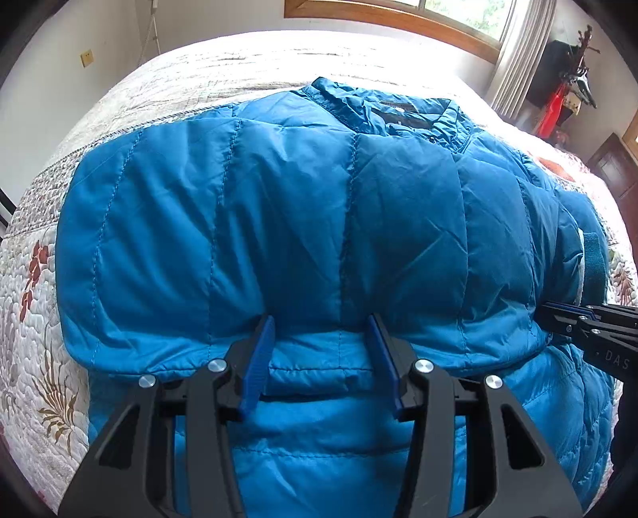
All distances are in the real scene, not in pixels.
Point <255, 59> and point <198, 296> sit about 19 inches from each other.
From the camera's viewpoint, the farther of point <349, 224> and point <255, 59> is point <255, 59>.
Measured from the camera, the closer of point <410, 106> and point <132, 290> is point <132, 290>.
Taking depth into account, point <406, 391> and point <132, 290> are 5 inches apart.
The image puts point <406, 391> at a depth of 3 inches.
Seen from the camera, point <372, 453> lies at a depth of 3 inches.
Point <198, 296> sits 4 inches from the camera.
